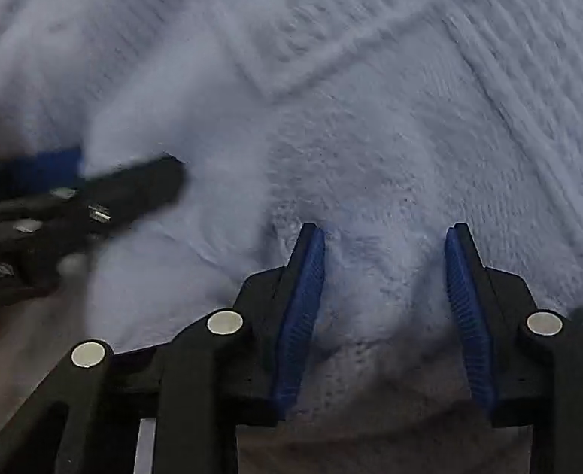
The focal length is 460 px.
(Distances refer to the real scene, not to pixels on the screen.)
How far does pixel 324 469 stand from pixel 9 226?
0.374 ft

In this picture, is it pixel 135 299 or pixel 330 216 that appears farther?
pixel 135 299

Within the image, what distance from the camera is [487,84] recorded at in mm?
108

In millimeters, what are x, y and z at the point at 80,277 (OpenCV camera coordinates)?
(-83, 19, 170)

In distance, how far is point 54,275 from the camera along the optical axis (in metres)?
0.12

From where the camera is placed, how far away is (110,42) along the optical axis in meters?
0.19

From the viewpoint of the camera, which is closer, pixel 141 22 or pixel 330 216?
pixel 330 216

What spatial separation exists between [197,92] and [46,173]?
3.53 inches

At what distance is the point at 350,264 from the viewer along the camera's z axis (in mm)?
122

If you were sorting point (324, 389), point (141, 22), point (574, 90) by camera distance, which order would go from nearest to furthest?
1. point (574, 90)
2. point (324, 389)
3. point (141, 22)

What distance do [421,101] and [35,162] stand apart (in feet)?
0.57

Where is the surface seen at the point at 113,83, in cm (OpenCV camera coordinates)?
(-7.9, -6.1, 18.4)

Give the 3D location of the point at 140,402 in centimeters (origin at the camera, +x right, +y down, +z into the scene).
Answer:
(-2.8, 3.1, 7.9)

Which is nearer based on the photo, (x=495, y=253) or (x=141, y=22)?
(x=495, y=253)

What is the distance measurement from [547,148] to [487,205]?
0.069 feet

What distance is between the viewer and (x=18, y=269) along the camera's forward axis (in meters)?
0.11

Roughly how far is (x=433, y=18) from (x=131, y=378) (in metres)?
0.12

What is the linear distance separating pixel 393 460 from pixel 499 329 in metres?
0.06

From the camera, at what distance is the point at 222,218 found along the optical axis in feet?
0.47

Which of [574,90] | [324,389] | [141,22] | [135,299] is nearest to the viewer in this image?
[574,90]

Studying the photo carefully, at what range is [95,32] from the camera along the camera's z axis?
0.622ft

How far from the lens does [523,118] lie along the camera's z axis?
0.10 metres

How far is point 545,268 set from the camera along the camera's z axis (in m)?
0.10
